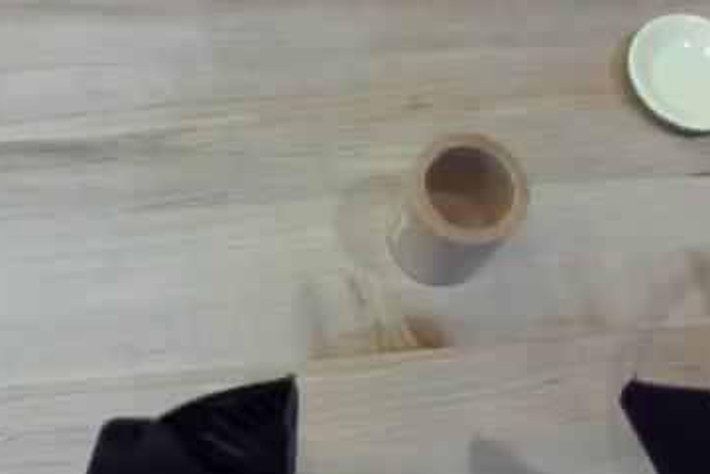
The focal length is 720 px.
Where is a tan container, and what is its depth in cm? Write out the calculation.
Location: (467, 193)
Edges: (400, 267), (506, 150)
Apparent size = √((506 - 400)² + (267 - 150)²) = 158 px
True size ≈ 7.8 cm
Distance = focal length × true size / apparent size = 720 × 7.8 / 158 = 35.5 cm
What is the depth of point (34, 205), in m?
0.38
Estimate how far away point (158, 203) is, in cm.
38.8
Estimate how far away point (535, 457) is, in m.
0.37
